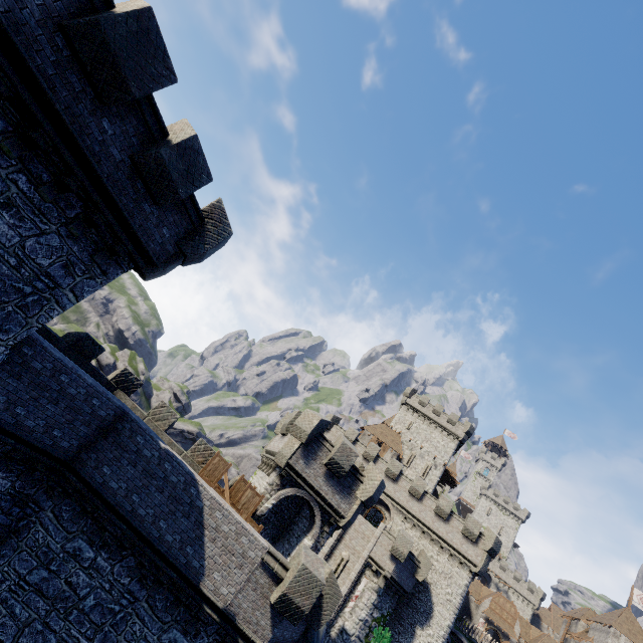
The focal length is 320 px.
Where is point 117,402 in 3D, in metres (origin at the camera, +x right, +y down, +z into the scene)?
(-8.27, 3.27, 13.00)

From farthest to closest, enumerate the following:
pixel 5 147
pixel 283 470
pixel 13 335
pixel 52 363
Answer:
pixel 283 470
pixel 52 363
pixel 13 335
pixel 5 147

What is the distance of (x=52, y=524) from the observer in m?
12.0

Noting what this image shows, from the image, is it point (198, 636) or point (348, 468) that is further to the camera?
point (348, 468)

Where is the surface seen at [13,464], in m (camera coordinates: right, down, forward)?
(-10.96, 5.10, 11.45)

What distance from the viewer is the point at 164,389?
255 ft

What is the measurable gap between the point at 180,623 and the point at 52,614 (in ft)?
14.3

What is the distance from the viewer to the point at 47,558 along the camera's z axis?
38.4ft

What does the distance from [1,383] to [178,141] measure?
9.42 m

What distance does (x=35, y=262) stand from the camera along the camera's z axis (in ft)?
26.5

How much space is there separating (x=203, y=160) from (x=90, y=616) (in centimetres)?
1623

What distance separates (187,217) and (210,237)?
94 centimetres

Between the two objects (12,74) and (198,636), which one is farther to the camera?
(198,636)

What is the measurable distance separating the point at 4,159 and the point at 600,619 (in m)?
90.2

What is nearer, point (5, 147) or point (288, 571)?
point (5, 147)

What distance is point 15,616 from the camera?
1102cm

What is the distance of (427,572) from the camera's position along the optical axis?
94.7 ft

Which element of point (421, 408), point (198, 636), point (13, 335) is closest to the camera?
point (13, 335)

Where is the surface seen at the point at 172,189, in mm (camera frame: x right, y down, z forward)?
(-4144, -3670, 8930)

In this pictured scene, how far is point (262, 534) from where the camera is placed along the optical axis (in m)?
21.2

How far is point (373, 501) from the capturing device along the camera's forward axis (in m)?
19.8

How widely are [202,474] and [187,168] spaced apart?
47.4 ft

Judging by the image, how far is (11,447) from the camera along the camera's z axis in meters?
11.3
